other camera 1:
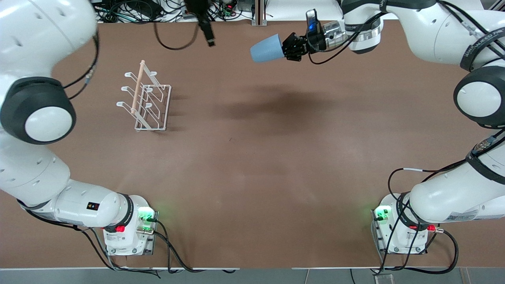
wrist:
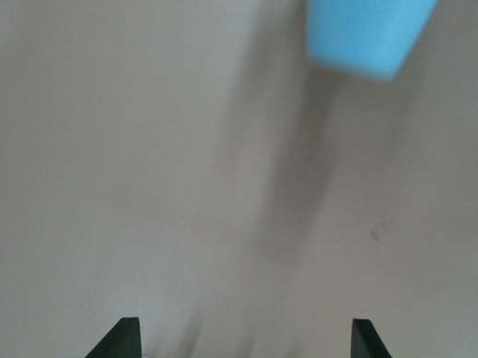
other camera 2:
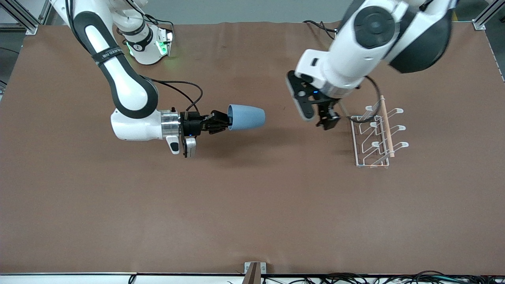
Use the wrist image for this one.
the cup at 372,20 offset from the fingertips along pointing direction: 5.0 inches.
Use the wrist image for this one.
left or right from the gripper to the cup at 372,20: Right.
